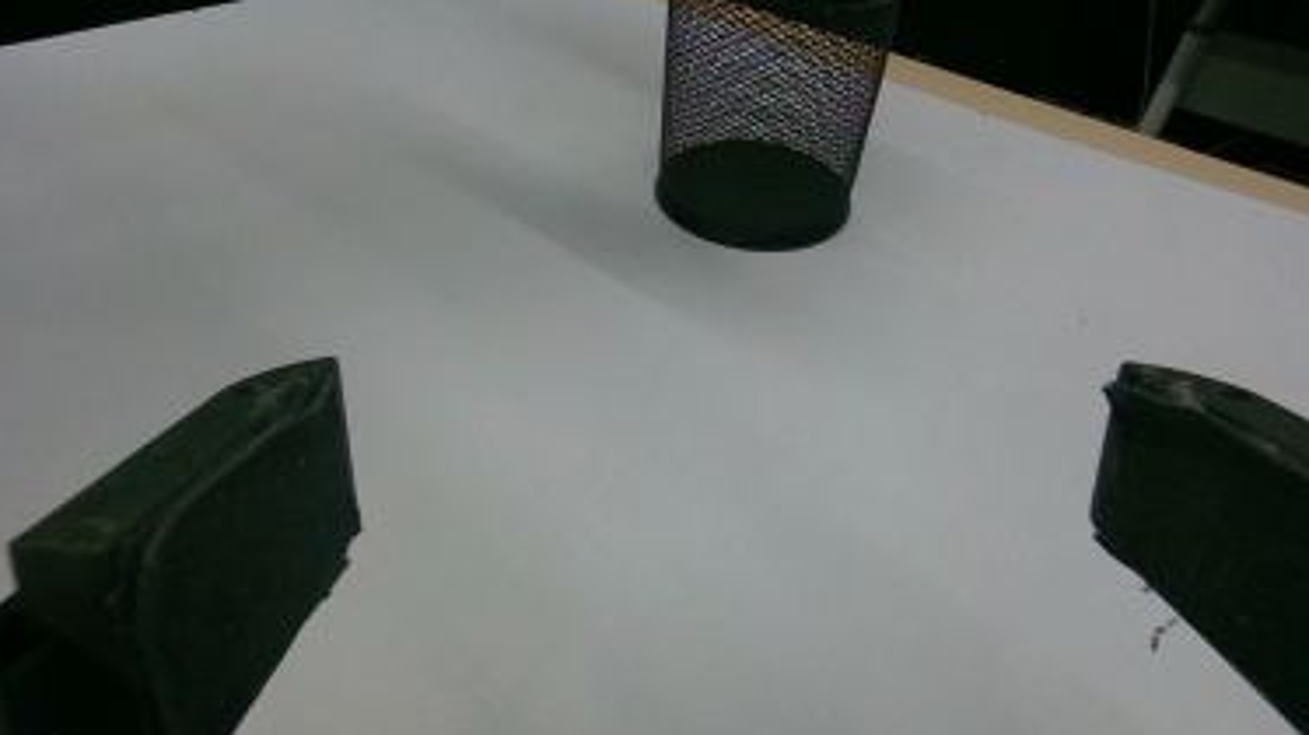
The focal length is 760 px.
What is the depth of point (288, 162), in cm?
32.9
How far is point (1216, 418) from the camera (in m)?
0.07
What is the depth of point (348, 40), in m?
0.44
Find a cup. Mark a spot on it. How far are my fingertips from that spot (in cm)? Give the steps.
Where the fingertips would meet: at (713, 379), depth ~ 11.2 cm
Cup: at (775, 47), depth ~ 24.7 cm
Forward = object depth - fingertip depth = 24.7 - 11.2 = 13.5 cm
Right of the fingertips ~ 3.1 cm
Down from the fingertips ~ -10.0 cm
Straight-line distance = sqrt(forward**2 + right**2 + down**2) = sqrt(13.5**2 + 3.1**2 + (-10.0)**2) = 17.1 cm
